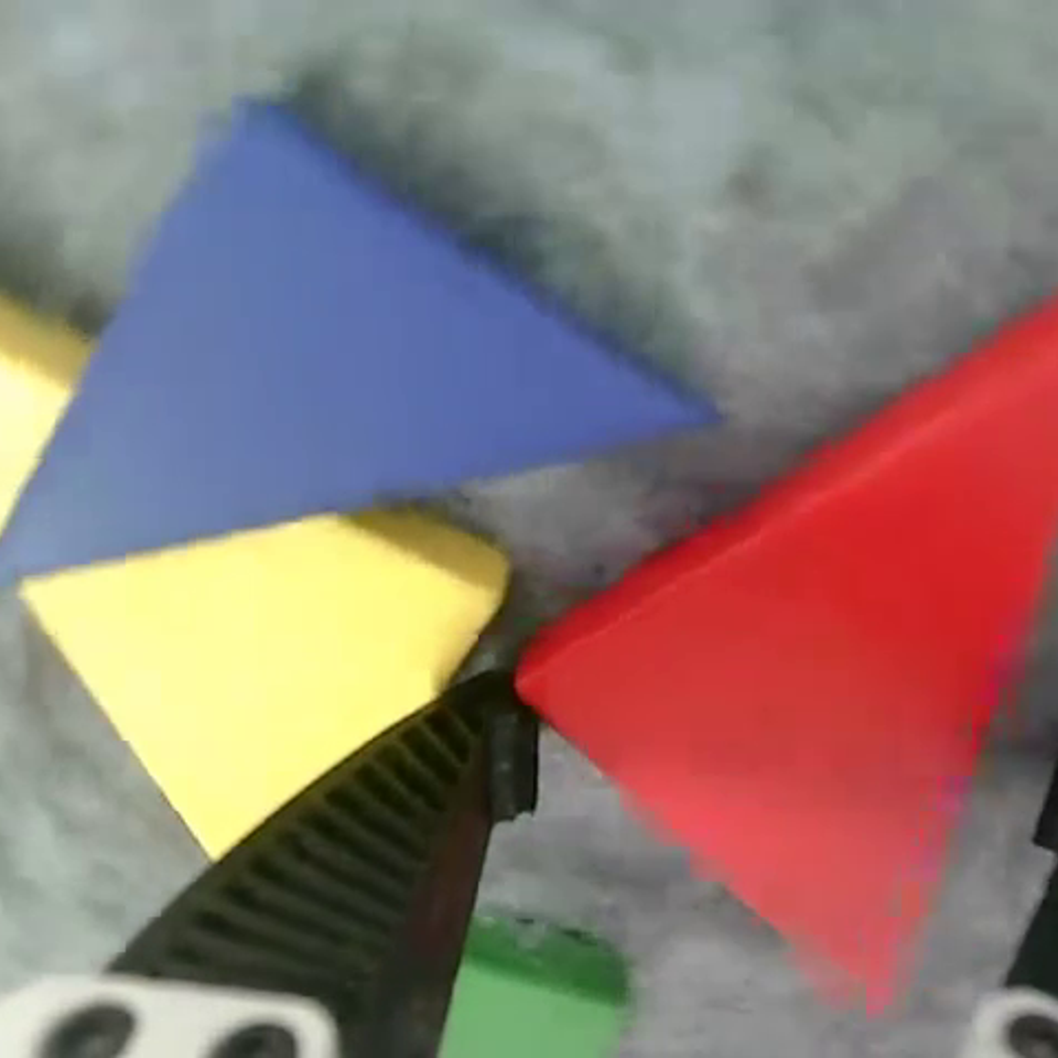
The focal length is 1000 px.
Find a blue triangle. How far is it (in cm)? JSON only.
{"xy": [307, 353], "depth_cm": 9.3}
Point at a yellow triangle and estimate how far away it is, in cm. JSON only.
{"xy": [247, 655], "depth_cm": 11.2}
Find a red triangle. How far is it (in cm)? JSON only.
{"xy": [787, 682], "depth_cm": 10.9}
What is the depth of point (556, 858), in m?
0.136
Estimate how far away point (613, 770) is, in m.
0.116
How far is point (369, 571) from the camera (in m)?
0.105
